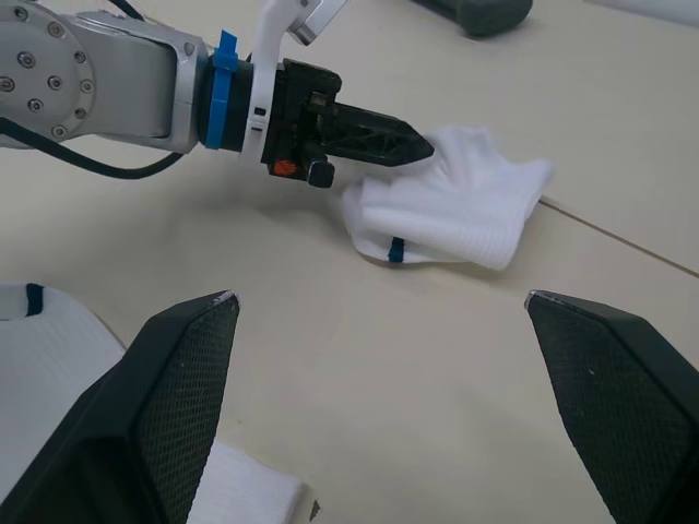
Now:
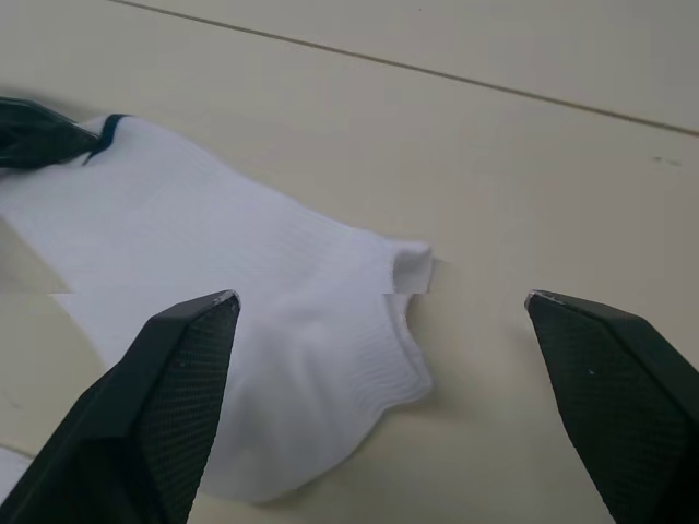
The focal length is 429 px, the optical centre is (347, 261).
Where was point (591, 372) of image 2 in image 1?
on the gripper
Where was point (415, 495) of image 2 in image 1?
out of view
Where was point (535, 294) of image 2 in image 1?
on the gripper
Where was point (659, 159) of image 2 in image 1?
out of view
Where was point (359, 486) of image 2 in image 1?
out of view
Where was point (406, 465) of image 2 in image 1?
out of view
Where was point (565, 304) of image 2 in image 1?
on the gripper
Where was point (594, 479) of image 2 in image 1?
on the gripper
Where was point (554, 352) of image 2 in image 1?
on the gripper
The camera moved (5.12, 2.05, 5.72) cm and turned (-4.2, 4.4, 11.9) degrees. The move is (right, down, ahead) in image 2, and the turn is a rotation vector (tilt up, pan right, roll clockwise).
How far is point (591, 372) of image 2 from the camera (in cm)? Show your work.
Same point in image 1: it moves with the camera, so can't triangulate
Estimated depth ≈ 7.6 cm
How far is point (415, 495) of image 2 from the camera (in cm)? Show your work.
Same point in image 1: out of view, so can't triangulate
Estimated depth ≈ 10.5 cm
